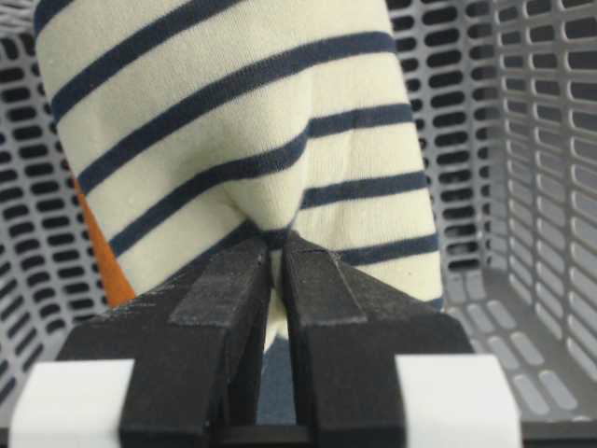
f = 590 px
pixel column 16, row 289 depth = 455 mm
real distance pixel column 410, row 14 to pixel column 40, row 142 = 283 mm
pixel column 40, row 142 camera range = 440 mm
viewer distance to pixel column 410, row 14 = 407 mm
farther of pixel column 74, row 261 and pixel column 564, row 120 = pixel column 74, row 261
pixel column 563, row 324 depth estimate = 381 mm
